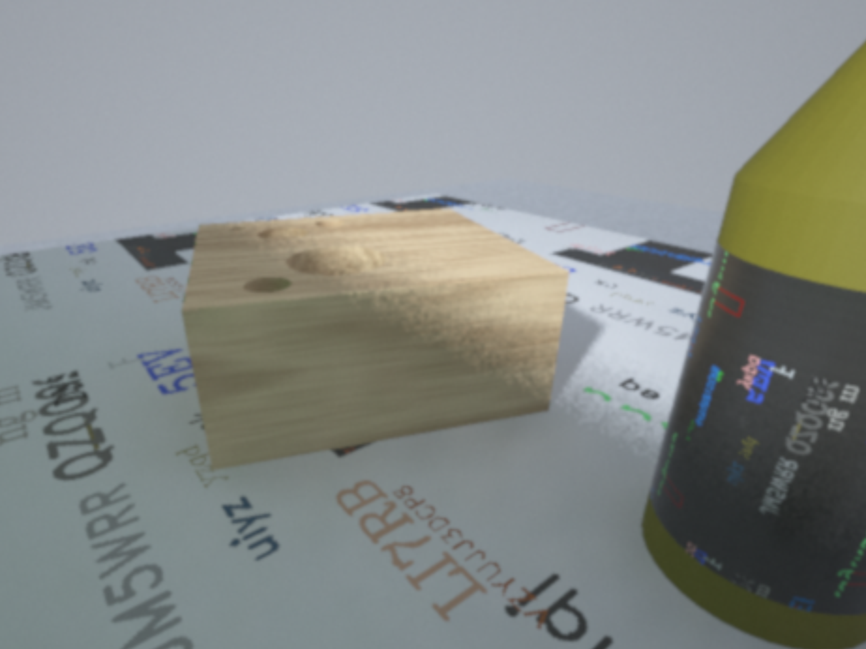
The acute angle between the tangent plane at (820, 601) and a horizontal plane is 90 deg.
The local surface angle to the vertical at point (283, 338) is 0 deg.
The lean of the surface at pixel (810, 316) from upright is 0 deg.
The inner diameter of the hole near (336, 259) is 4.4 centimetres.
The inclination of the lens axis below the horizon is 24 deg.
